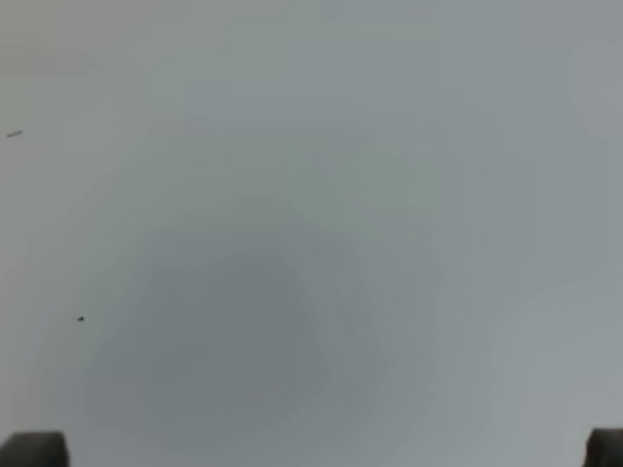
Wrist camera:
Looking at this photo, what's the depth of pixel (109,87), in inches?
Approximately 22.0 in.
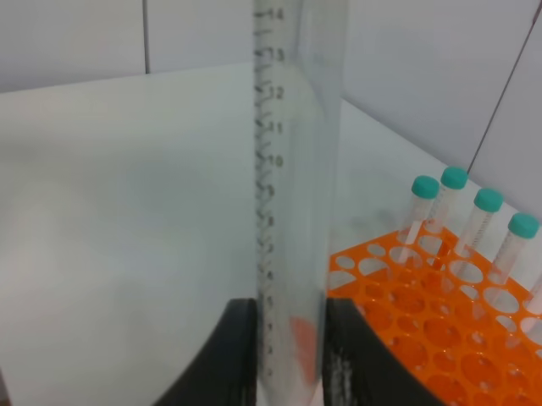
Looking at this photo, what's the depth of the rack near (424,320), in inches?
Approximately 15.5 in.
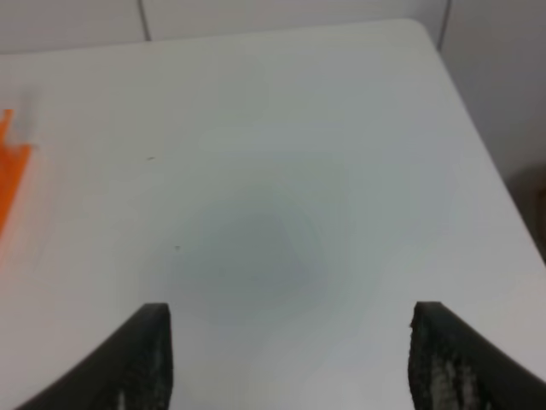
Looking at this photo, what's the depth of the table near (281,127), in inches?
Approximately 22.2 in.
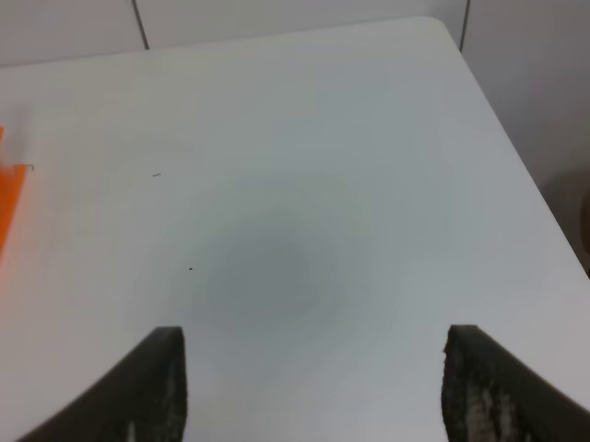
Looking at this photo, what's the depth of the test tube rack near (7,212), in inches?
Approximately 20.2 in.
